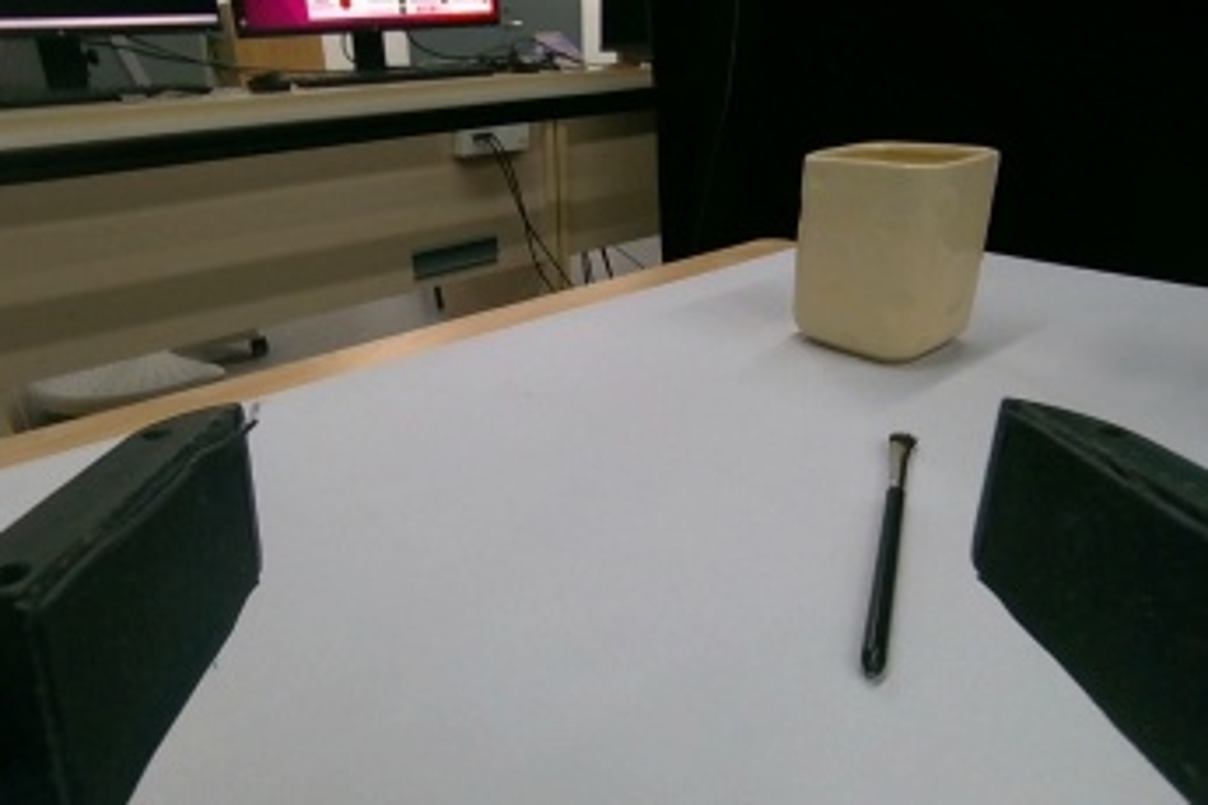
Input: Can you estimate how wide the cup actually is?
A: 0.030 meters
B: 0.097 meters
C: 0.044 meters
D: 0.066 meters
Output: B
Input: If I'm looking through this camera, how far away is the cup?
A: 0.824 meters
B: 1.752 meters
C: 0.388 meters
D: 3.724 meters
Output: C
